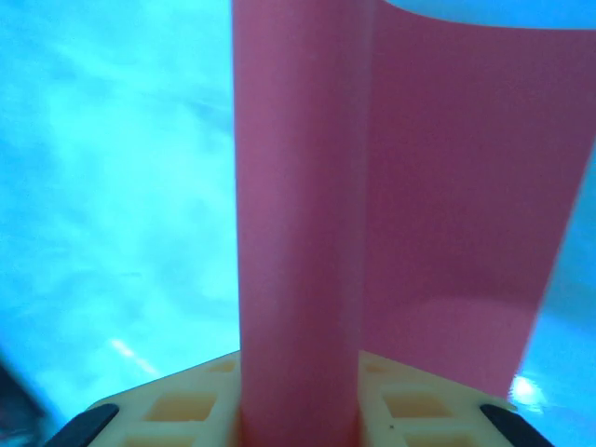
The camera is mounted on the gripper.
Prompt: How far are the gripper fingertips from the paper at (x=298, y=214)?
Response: That's about 5.4 centimetres.

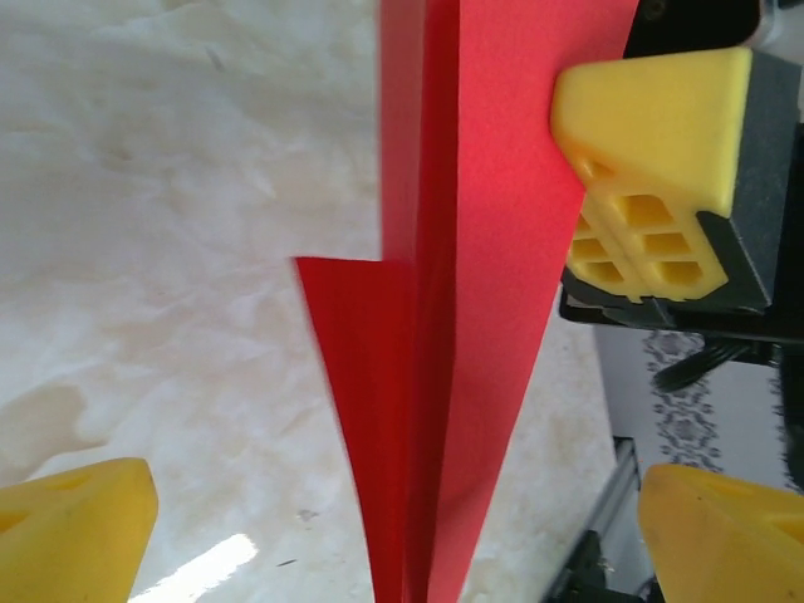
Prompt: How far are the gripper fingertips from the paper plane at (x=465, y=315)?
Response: That's about 3.7 centimetres.

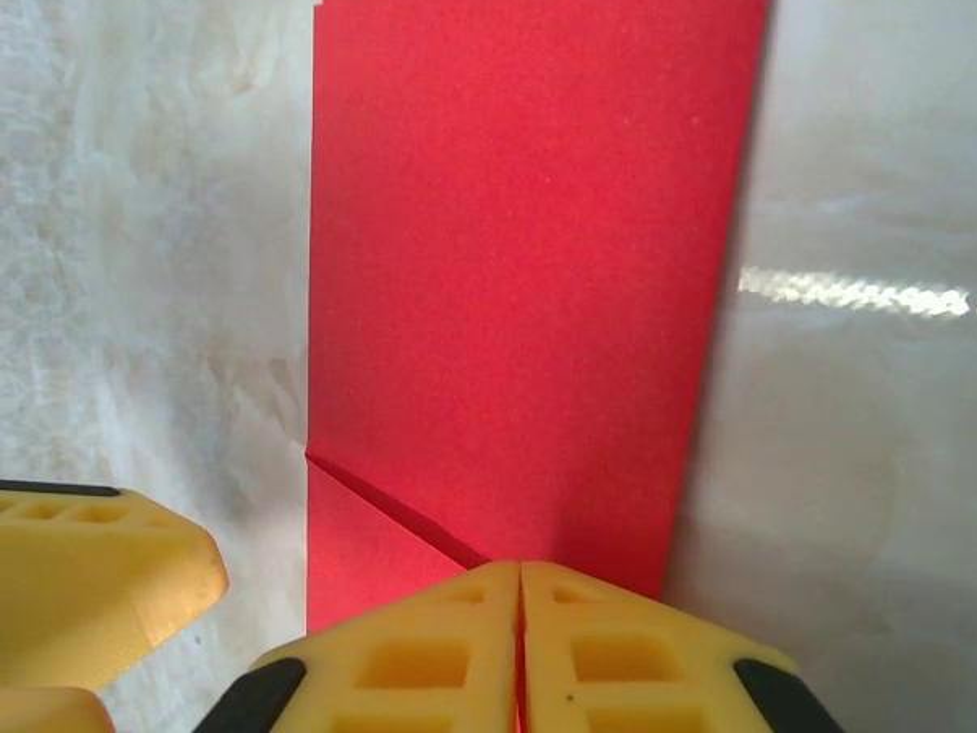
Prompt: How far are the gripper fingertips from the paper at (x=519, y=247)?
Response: That's about 5.2 centimetres.

